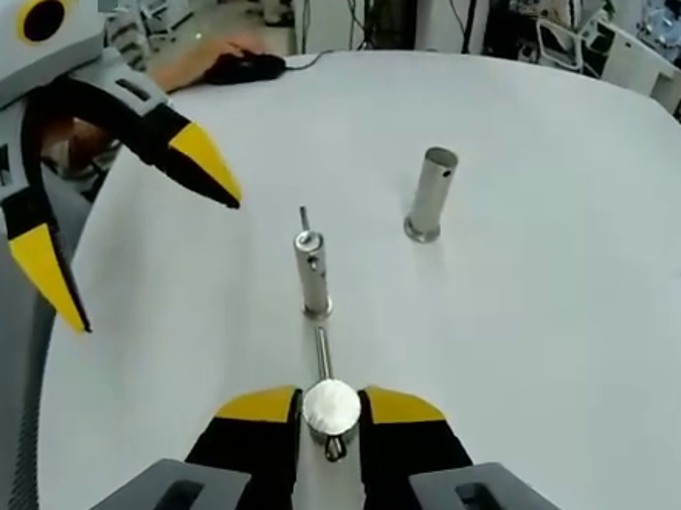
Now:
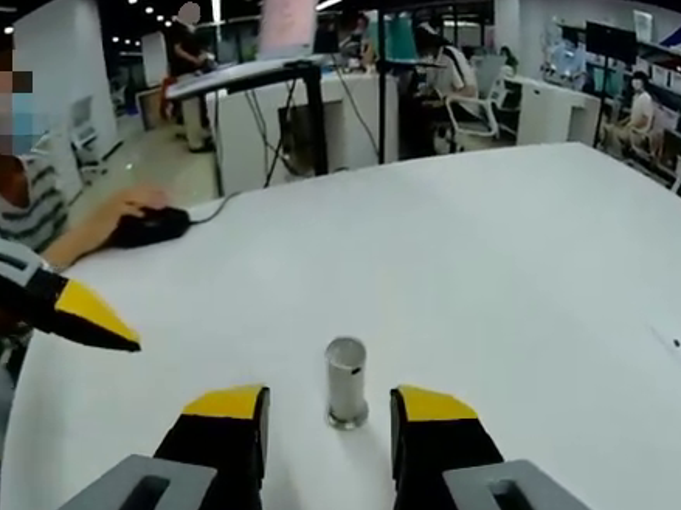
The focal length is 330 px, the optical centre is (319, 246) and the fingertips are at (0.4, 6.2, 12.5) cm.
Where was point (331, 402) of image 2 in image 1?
[411, 211]
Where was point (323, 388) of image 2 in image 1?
[407, 195]
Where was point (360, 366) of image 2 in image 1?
[451, 170]
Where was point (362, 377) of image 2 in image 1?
[449, 183]
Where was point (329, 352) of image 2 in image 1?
[427, 156]
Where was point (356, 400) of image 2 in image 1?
[435, 213]
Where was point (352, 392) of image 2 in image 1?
[435, 202]
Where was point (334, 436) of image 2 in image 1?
[409, 246]
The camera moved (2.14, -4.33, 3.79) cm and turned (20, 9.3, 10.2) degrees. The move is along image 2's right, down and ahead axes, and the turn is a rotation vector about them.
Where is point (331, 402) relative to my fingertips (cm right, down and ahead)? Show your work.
In image 1: (411, 211)
Lens distortion: too large to triangulate
Depth ≈ 16.9 cm
Right of the camera ≈ 0.7 cm
Down from the camera ≈ 8.7 cm
Offset = (right, down, depth) - fingertips = (0.7, 8.7, 16.9) - (0.4, 6.2, 12.5) = (0.3, 2.5, 4.4) cm
Would the fingertips close on that exact spot? no
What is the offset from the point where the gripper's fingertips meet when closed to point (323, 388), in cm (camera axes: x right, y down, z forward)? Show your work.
In image 1: (407, 195)
Lens distortion: too large to triangulate
Depth ≈ 20.0 cm
Right of the camera ≈ 0.3 cm
Down from the camera ≈ 9.2 cm
Offset = (right, down, depth) - fingertips = (0.3, 9.2, 20.0) - (0.4, 6.2, 12.5) = (-0.1, 3.0, 7.5) cm
Would the fingertips close on that exact spot? no
